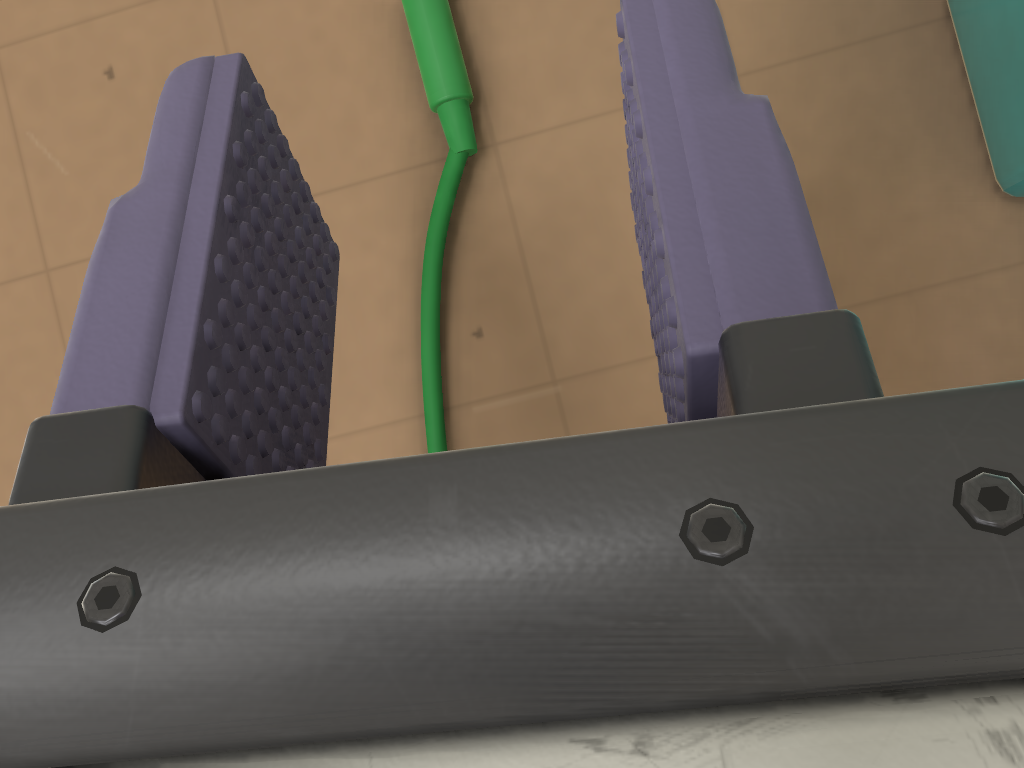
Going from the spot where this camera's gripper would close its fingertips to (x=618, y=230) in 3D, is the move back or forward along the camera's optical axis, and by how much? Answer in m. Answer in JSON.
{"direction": "forward", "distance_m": 0.064}

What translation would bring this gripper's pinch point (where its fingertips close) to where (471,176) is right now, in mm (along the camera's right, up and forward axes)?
(-1, 10, 68)

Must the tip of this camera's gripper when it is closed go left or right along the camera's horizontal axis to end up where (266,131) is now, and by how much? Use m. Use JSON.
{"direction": "left", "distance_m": 0.023}

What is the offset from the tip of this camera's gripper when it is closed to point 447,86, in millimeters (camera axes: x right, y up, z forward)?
(-6, 25, 59)

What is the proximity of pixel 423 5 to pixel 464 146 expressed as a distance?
0.029 m

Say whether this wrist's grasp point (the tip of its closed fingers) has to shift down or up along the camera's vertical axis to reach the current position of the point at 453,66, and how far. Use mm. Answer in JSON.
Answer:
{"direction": "up", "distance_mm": 29}

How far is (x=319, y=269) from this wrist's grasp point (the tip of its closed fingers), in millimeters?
26

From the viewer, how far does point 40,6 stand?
0.674 feet

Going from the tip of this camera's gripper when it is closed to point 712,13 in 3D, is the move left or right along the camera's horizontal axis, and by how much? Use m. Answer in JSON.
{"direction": "right", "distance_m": 0.029}

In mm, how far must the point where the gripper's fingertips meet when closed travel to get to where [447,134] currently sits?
64

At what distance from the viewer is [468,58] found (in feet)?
0.639

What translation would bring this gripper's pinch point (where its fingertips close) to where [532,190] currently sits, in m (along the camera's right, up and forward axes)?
(0.011, 0.006, 0.066)

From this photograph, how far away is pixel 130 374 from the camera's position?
0.088 m

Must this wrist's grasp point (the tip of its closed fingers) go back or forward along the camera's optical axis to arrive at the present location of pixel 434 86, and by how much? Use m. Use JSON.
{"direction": "forward", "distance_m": 0.060}

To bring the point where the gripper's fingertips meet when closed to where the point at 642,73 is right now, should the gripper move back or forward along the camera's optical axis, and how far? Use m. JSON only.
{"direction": "back", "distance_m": 0.027}

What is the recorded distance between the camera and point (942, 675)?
0.057m

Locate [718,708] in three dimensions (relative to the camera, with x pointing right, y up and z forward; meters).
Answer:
(0.013, -0.021, 0.060)

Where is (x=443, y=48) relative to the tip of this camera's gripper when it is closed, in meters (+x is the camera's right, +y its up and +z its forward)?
(-0.006, 0.033, 0.060)
